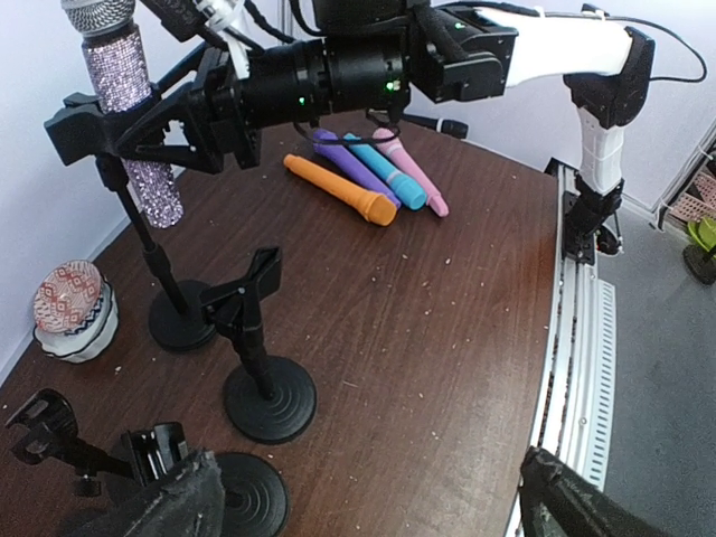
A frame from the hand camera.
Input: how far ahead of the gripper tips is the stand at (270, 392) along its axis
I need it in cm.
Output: roughly 24.0 centimetres
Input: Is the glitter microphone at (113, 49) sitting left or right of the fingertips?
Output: left
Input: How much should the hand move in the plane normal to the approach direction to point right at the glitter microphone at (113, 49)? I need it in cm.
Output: left 16.0 centimetres / up 14.8 centimetres
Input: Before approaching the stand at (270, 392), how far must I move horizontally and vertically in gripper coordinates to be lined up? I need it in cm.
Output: left 11.0 centimetres / down 18.4 centimetres
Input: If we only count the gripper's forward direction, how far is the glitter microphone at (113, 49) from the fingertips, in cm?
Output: roughly 14.6 centimetres
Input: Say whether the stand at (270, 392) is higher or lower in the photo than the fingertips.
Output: higher
